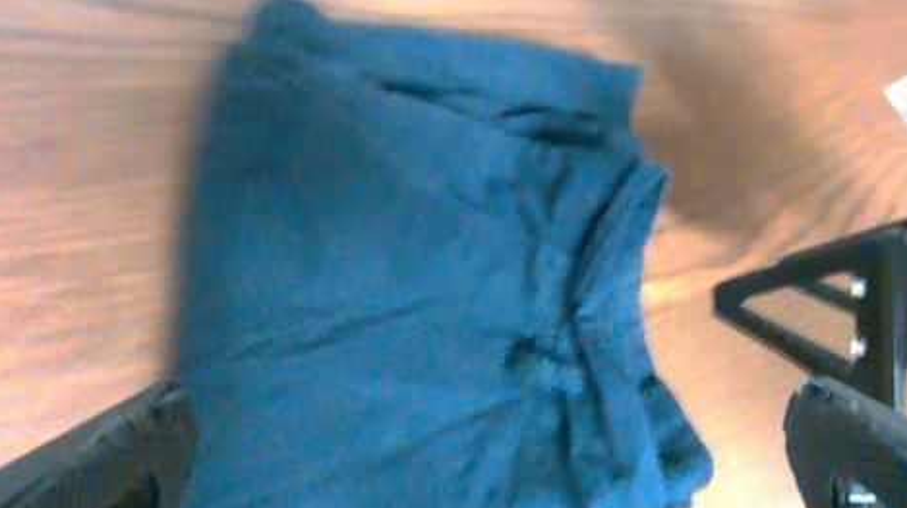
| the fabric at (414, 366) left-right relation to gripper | left |
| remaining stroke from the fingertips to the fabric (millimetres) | 169 |
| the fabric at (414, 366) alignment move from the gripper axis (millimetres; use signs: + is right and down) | (-39, 141) |
